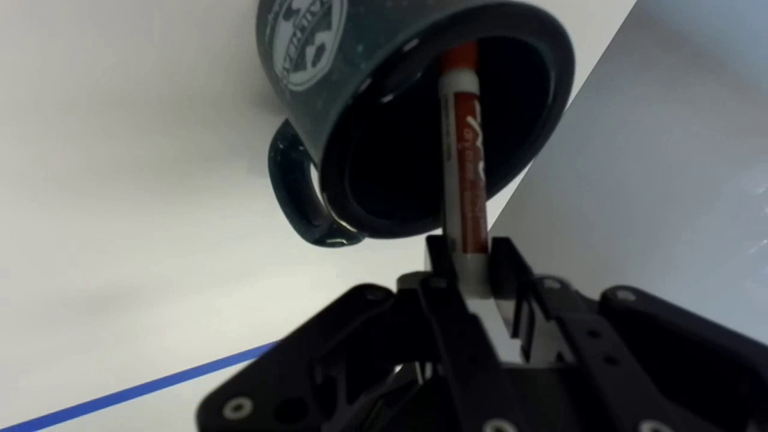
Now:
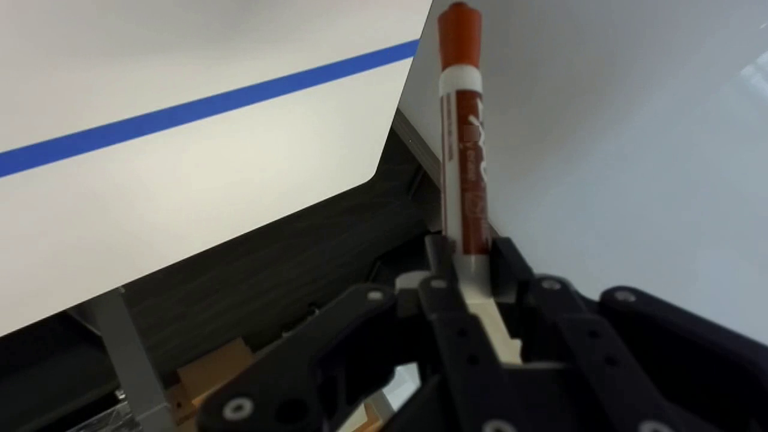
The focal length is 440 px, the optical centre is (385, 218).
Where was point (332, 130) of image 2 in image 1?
hidden
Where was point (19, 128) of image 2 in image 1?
[124, 382]
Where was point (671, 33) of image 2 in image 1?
[671, 251]
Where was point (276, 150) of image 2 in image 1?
hidden
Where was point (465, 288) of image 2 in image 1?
moved
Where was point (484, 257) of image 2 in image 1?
on the gripper
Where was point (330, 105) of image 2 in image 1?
hidden
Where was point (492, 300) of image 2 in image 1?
moved
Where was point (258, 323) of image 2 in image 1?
out of view
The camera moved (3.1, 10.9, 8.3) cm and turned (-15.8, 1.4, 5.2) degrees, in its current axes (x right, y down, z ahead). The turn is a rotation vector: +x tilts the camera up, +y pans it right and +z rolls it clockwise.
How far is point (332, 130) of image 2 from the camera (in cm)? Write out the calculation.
In image 1: hidden, so can't triangulate
Depth by eye ≈ 49.7 cm
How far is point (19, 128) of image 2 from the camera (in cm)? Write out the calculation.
In image 1: (124, 382)
Lens distortion: small
Without the rotation = (124, 382) rotated by (15.8, -1.4, -5.2) degrees = (137, 277)
Shift in y = 277 − 128 = 149 px
Pixels from centre = 277 − 218 = 59 px
Depth = (focal length × move down − pixels from centre × move ahead) / shift = (440 × 10.9 − 59 × 8.3) / 149 = (4796 − 489.7) / 149 = 4306.3 / 149 = 28.9 cm
